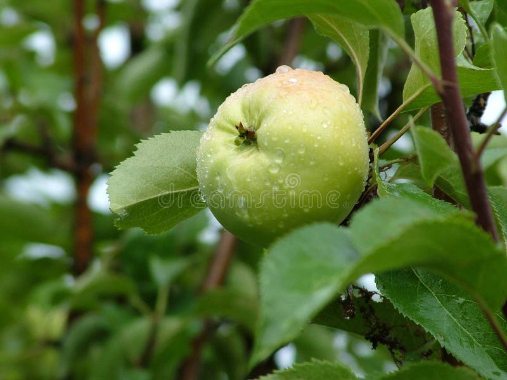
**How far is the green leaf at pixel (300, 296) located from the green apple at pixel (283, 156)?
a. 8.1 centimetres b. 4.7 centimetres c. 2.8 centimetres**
a

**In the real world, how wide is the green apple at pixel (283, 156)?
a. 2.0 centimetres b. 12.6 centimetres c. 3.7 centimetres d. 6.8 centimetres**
d

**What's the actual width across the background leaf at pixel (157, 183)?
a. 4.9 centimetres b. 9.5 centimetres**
a

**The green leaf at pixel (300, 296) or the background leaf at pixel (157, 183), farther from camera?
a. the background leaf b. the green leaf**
a

